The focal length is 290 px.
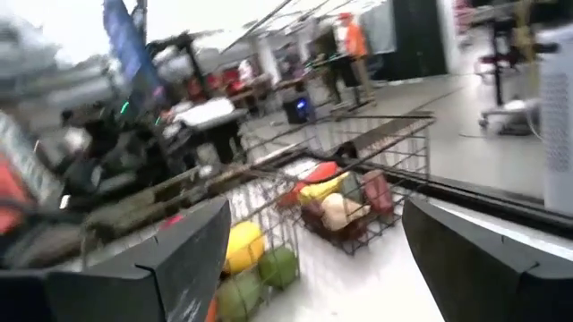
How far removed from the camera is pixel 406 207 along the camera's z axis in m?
0.10

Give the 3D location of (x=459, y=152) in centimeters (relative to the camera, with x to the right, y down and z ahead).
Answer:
(149.8, -9.3, 256.4)

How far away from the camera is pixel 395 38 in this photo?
5704 mm

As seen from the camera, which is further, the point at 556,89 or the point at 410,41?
the point at 410,41

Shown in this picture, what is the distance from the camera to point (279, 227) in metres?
0.50

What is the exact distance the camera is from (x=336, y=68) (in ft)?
17.05

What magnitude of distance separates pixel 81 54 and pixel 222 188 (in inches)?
215.86

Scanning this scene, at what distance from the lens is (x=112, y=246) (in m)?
0.64

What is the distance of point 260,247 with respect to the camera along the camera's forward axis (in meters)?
0.35

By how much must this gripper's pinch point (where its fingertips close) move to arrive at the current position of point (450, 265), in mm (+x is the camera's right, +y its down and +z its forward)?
(33, 9, -31)

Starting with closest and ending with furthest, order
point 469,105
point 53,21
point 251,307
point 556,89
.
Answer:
point 251,307 → point 556,89 → point 469,105 → point 53,21

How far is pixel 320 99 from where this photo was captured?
5671 mm

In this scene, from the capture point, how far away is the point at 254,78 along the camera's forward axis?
19.142 ft

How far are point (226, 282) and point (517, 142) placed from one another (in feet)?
9.39

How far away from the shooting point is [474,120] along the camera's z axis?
10.335ft

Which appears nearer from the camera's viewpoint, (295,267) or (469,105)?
(295,267)

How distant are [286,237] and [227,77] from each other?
5762mm

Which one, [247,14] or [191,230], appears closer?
[191,230]

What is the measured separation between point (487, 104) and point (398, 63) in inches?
107.71

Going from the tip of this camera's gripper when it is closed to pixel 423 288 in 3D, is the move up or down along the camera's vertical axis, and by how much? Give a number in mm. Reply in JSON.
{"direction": "down", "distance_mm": 111}

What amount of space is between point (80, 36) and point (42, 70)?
0.81 meters

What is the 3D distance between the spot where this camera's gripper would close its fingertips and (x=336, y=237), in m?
0.33

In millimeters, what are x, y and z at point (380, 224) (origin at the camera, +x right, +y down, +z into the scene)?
(128, 89, 413)

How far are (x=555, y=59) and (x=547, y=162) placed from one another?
45.2 centimetres

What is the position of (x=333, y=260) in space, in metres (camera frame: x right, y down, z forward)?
(0.055, 0.127, 0.377)

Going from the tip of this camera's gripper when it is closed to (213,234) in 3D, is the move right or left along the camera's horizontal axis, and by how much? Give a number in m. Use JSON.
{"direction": "left", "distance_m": 0.034}

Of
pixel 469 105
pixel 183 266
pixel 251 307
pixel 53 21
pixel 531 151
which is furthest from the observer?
pixel 53 21
